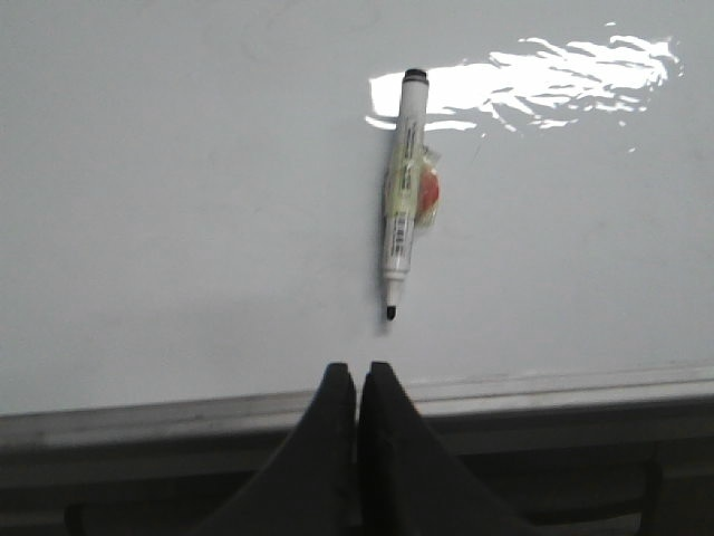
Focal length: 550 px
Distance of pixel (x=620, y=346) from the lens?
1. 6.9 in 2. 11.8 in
2.
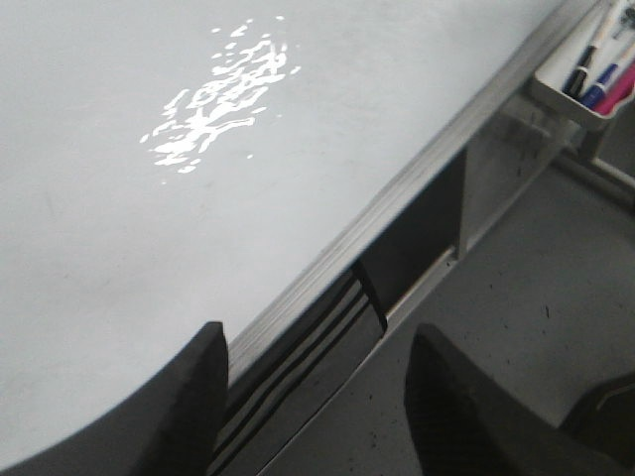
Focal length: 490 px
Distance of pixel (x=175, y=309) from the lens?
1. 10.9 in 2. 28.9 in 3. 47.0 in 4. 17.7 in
1.
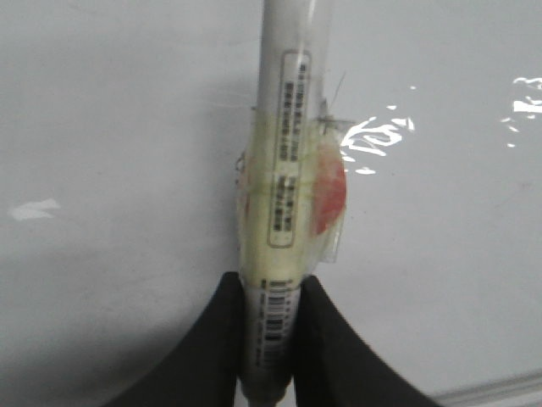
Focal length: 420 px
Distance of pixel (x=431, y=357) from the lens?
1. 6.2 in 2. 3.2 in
1.
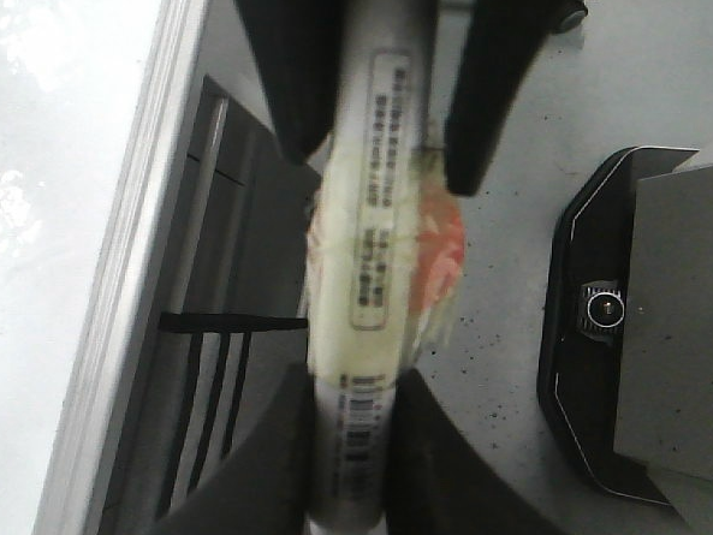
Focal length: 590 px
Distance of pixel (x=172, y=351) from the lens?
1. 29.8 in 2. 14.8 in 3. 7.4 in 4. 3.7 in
2.
